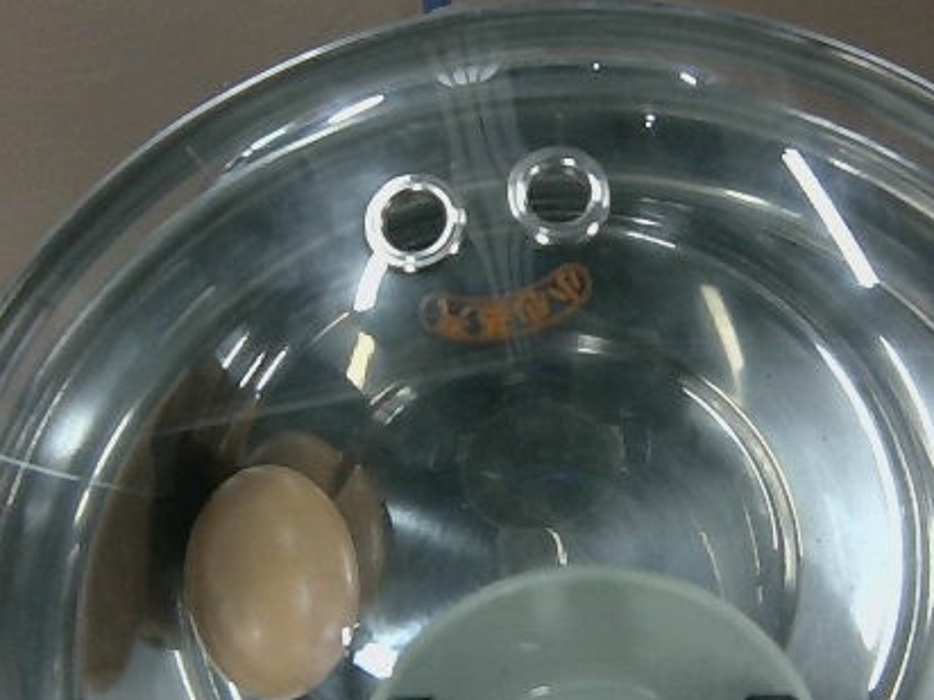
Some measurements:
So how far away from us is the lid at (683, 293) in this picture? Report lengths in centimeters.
25.5 cm
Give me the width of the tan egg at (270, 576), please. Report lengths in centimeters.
4.1 cm
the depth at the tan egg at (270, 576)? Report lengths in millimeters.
253 mm
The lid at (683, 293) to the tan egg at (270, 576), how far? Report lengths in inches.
4.7 in
